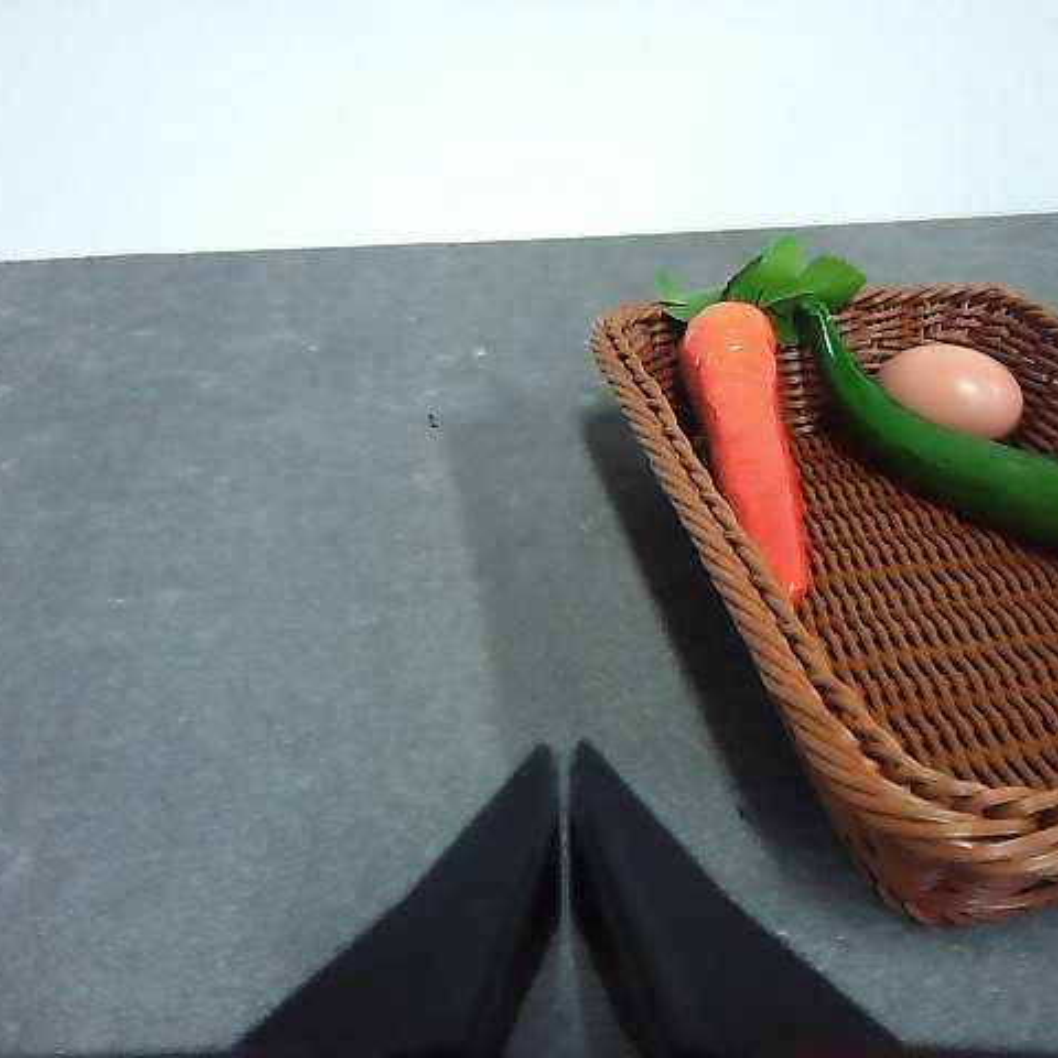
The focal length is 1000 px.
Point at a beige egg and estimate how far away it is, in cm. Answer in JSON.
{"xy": [951, 386], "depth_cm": 40.6}
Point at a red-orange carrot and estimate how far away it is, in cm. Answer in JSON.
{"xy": [754, 441], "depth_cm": 35.5}
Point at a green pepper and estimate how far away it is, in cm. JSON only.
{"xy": [968, 468], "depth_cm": 36.8}
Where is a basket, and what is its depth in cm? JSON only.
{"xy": [992, 706], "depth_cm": 29.6}
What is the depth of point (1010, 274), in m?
0.67
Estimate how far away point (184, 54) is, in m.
0.64
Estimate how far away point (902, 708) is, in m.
0.29
